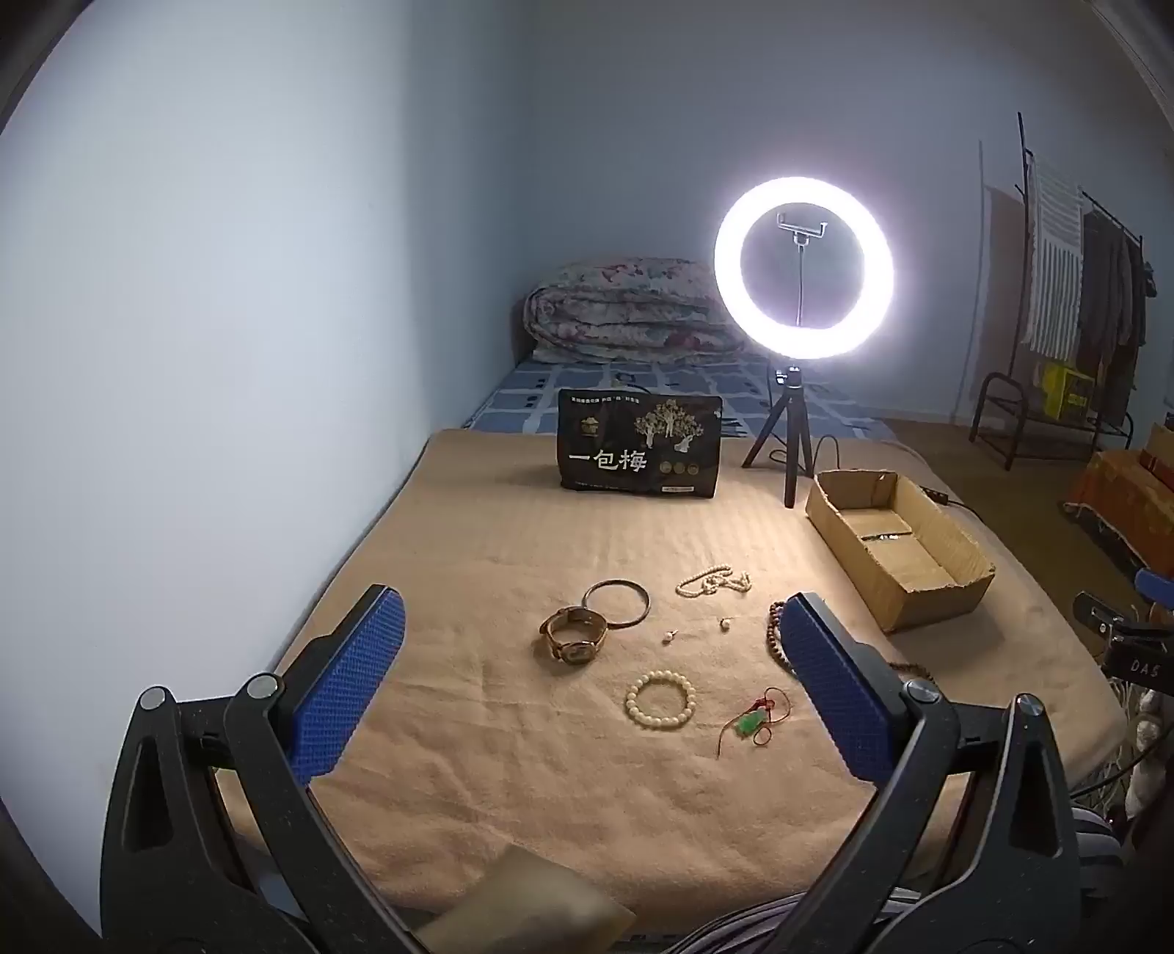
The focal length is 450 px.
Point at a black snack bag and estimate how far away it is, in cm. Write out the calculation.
Location: (633, 442)
Endpoints: (557, 437), (719, 447)
Apparent size = sqrt((719 - 557)^2 + (447 - 437)^2) = 162 px
True size ≈ 23.3 cm
Depth = focal length * true size / apparent size = 450 * 23.3 / 162 = 64.7 cm
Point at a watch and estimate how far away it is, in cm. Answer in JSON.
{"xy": [577, 650], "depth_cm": 38.7}
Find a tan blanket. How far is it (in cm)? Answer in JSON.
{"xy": [483, 743], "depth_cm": 30.8}
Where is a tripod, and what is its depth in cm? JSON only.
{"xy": [792, 402], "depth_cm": 62.3}
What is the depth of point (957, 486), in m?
1.293
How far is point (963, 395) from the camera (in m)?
1.758
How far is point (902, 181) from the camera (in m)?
1.343
